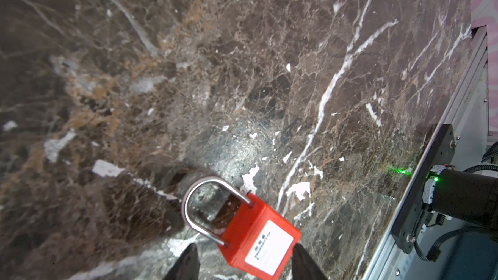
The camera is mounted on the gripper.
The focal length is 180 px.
**Question:** Counting pixel rows from the top of the image, which of the red padlock or the steel shackle has the lower row index?
**Answer:** the steel shackle

**Question:** Zoomed in at the bottom of this image and scrolling up, which of the steel shackle or the red padlock comes into view first?
**Answer:** the red padlock

